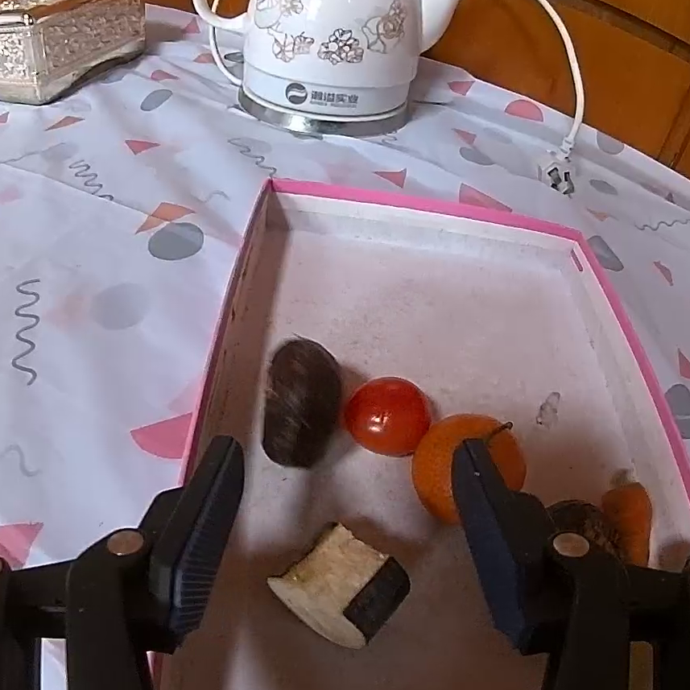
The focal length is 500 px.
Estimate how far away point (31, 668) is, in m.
0.054
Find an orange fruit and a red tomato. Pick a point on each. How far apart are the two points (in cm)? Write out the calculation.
Orange fruit: at (431, 460), depth: about 14.9 cm
Red tomato: at (387, 414), depth: about 16.5 cm
Offset in the image plane: about 1.8 cm
Depth offset = 16.5 - 14.9 = 1.6 cm
Total distance = sqrt(offset in the image plane^2 + depth offset^2) = sqrt(1.8^2 + 1.6^2) = 2.4 cm
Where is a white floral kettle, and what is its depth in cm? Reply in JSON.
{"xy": [338, 21], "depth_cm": 31.0}
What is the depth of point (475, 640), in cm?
13.2
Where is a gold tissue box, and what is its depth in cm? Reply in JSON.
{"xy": [43, 39], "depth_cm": 33.2}
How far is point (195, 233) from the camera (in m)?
0.259
